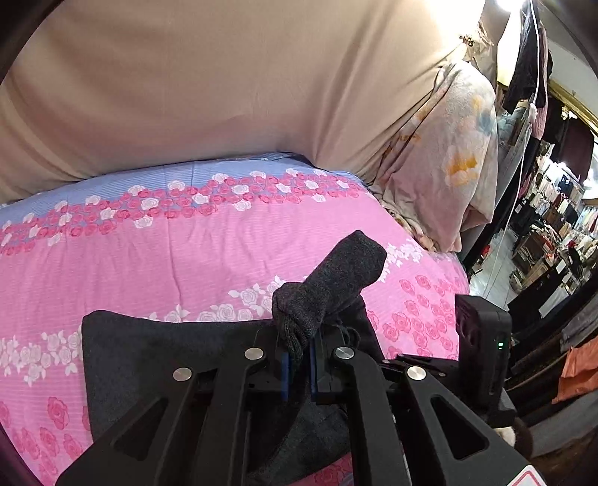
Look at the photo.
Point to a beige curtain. (224, 82)
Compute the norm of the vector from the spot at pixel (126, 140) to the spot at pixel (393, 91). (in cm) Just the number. 65.4
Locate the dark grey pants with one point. (165, 359)
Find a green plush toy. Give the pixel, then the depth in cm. green plush toy not found
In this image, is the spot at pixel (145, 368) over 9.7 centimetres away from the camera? yep
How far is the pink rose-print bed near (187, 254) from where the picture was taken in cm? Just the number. 31.0
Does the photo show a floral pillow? yep
